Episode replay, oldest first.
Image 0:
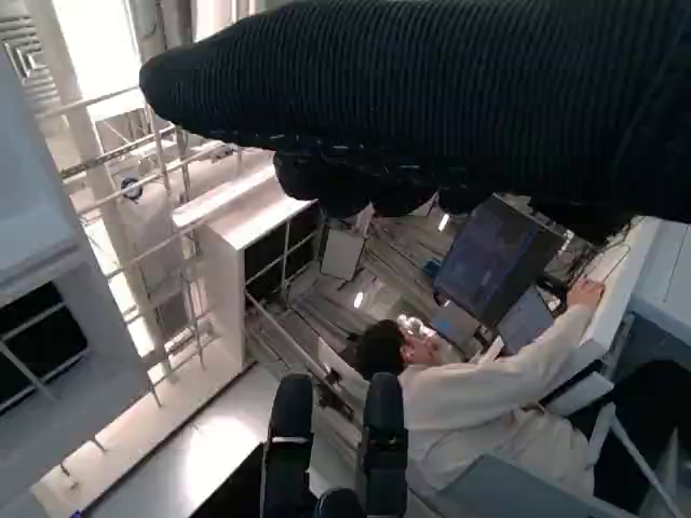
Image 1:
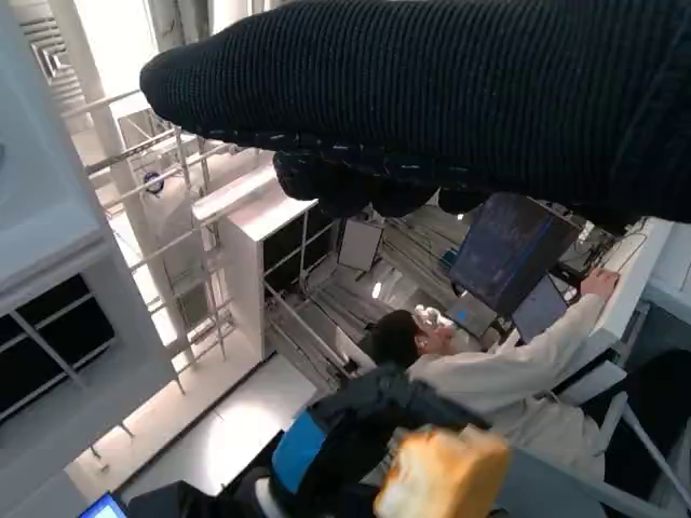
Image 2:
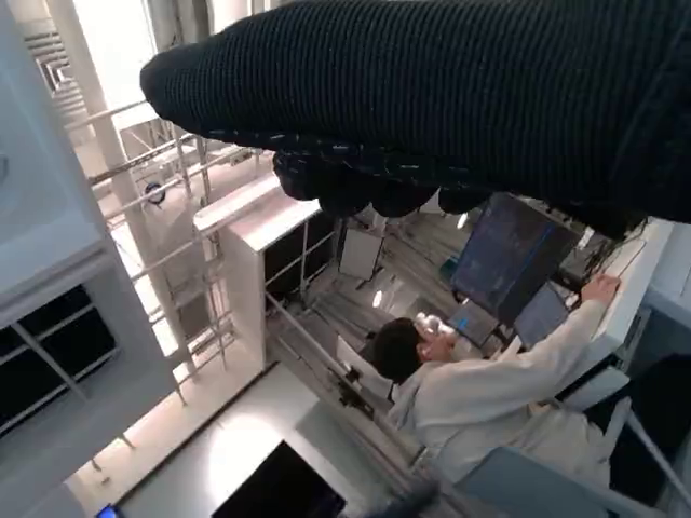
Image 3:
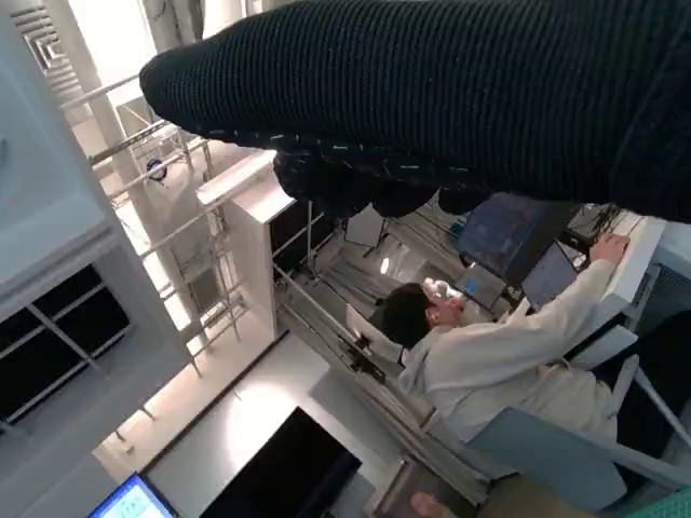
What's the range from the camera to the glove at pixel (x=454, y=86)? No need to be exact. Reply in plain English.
Seen from the camera, the glove at pixel (x=454, y=86) lies at a depth of 59 millimeters.
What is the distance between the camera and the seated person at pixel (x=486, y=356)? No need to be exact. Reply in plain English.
The seated person at pixel (x=486, y=356) sits 1110 millimeters from the camera.
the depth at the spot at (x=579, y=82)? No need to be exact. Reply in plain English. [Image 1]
The distance from the camera to the spot at (x=579, y=82) is 51 millimeters.
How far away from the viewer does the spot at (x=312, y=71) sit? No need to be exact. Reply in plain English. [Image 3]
The distance between the lens and the spot at (x=312, y=71) is 67 millimeters.
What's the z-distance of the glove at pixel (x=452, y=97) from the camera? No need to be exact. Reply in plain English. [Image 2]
The picture puts the glove at pixel (x=452, y=97) at a depth of 60 millimeters.
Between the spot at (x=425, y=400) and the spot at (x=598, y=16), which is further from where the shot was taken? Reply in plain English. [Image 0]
Out of the spot at (x=598, y=16) and the spot at (x=425, y=400), the one further from the camera is the spot at (x=425, y=400).
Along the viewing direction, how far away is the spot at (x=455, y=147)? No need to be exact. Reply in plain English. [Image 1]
The camera's distance to the spot at (x=455, y=147) comes out to 61 millimeters.
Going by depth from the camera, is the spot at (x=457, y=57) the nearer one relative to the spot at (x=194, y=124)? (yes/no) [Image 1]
yes
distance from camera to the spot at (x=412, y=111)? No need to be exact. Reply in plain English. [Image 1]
The camera's distance to the spot at (x=412, y=111) comes out to 61 millimeters.
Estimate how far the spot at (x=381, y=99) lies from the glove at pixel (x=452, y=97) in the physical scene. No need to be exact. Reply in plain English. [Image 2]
The glove at pixel (x=452, y=97) and the spot at (x=381, y=99) sit about 11 millimeters from each other.
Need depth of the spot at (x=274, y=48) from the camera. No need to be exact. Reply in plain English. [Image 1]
From the lens, the spot at (x=274, y=48) is about 67 millimeters away.
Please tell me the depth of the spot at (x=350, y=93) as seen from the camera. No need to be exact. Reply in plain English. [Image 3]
Along the camera's viewing axis, the spot at (x=350, y=93) is 65 millimeters out.
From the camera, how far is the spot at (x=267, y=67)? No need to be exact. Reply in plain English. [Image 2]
The spot at (x=267, y=67) appears at a camera distance of 71 millimeters.
